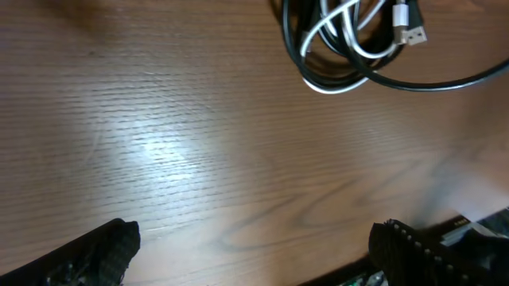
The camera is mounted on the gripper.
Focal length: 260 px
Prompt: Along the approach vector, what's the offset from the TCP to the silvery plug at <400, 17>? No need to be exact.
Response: approx. 13 cm

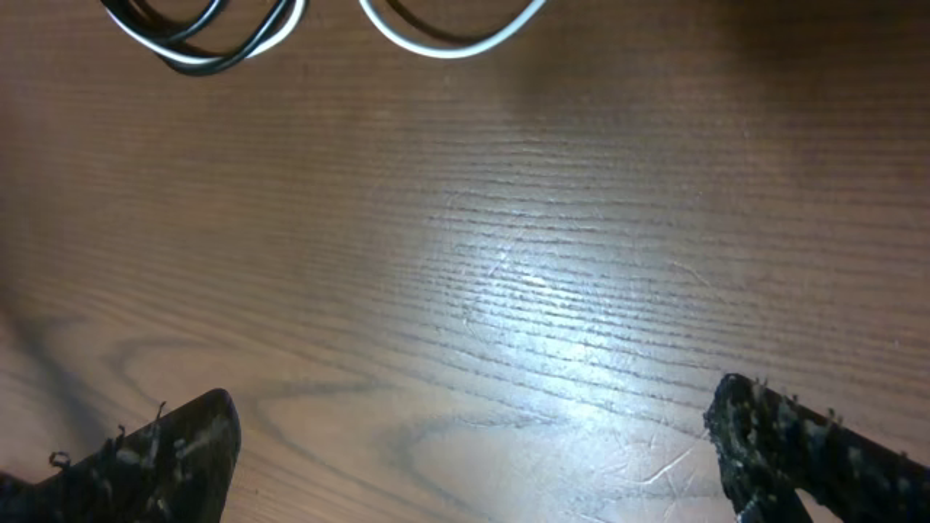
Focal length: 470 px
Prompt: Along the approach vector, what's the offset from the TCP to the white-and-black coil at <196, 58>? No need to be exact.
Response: approx. 15 cm

